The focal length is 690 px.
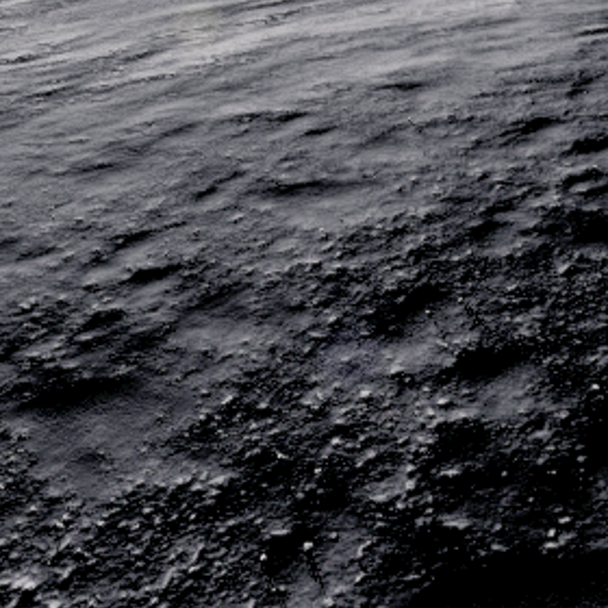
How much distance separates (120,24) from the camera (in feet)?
85.6

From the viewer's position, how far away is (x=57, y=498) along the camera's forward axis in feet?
19.8

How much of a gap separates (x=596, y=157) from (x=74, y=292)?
664 centimetres

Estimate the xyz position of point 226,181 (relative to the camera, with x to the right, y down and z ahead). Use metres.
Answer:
(-1.17, -1.86, 10.18)

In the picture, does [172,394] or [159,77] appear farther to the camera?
[159,77]

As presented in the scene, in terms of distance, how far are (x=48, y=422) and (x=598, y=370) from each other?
4.89 m

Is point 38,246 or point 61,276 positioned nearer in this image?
point 61,276

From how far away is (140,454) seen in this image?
6.24 meters

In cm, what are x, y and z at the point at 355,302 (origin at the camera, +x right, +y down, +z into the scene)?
(50, -6, 730)

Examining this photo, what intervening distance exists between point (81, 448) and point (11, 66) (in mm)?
20211

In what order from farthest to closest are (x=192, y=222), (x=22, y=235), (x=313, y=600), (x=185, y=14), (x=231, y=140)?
(x=185, y=14) > (x=231, y=140) > (x=22, y=235) > (x=192, y=222) > (x=313, y=600)

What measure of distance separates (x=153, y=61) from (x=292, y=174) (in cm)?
1030

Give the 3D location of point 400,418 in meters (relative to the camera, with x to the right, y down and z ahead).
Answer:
(0.77, 0.87, 6.08)

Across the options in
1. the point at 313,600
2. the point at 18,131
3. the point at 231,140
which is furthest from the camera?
the point at 18,131

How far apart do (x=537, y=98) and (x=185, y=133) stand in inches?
237

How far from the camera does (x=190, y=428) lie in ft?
20.9

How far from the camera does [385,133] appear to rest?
10.5 metres

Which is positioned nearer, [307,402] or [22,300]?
[307,402]

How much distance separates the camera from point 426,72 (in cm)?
1260

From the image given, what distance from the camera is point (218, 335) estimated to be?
23.9 ft

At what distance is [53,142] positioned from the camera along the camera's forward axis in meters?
13.4

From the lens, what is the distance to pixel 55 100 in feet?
53.9

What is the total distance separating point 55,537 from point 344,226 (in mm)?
4565
